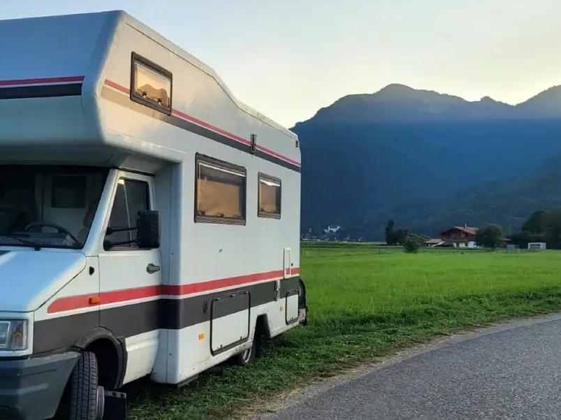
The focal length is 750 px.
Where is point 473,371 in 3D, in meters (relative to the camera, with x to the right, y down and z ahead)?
(2.45, 2.05, 9.94)

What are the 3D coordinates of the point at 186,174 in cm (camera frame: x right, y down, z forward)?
(-91, -34, 719)

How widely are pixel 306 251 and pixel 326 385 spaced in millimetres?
57937

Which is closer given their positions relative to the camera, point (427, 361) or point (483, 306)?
point (427, 361)

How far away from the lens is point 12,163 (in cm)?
630

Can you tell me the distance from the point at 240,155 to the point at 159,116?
2.30 m

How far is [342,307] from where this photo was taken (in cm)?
1644

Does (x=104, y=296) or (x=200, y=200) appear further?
(x=200, y=200)

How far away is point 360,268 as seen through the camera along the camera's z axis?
113 ft

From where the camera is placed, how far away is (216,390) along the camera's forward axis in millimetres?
8122

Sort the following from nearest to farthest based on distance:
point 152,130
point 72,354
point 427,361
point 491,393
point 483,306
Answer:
1. point 72,354
2. point 152,130
3. point 491,393
4. point 427,361
5. point 483,306

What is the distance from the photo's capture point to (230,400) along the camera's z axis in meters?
7.76

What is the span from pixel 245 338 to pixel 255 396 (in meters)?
1.05

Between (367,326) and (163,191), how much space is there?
772 cm

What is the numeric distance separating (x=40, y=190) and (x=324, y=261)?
1558 inches

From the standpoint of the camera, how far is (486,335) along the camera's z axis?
44.8 ft

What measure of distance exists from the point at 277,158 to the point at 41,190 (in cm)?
463

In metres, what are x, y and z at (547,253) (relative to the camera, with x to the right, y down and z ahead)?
(21.92, 3.53, 64.32)

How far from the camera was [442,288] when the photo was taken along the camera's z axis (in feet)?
74.3

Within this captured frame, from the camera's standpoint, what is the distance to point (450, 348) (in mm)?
11984

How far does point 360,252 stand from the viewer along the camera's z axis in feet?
212

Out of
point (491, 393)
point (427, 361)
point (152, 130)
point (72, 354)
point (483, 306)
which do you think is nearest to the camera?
point (72, 354)
